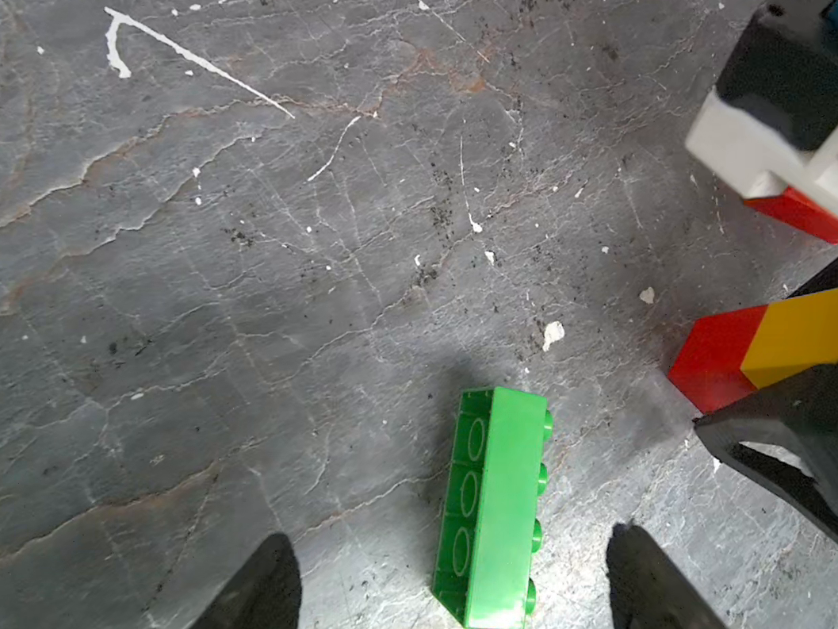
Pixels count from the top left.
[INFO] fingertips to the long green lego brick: 6.6 cm
